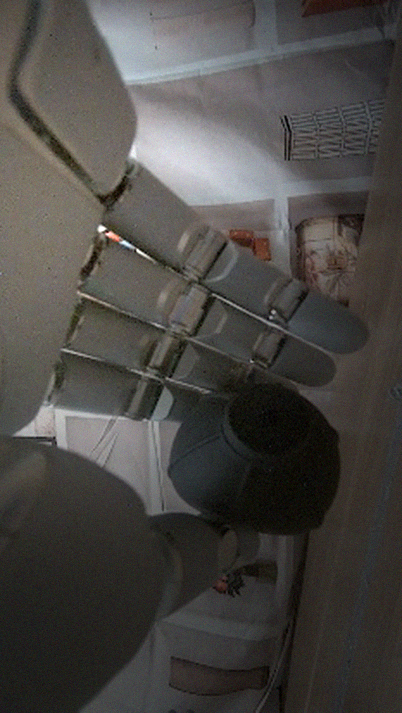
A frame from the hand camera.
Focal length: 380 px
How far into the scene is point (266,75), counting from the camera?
544 mm
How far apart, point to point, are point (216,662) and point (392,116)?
848 mm
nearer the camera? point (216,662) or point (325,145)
point (325,145)
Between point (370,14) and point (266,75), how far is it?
130 mm
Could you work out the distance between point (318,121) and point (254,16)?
161 mm
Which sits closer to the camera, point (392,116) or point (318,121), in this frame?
point (392,116)
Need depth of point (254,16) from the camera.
535 mm
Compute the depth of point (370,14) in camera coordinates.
520 mm
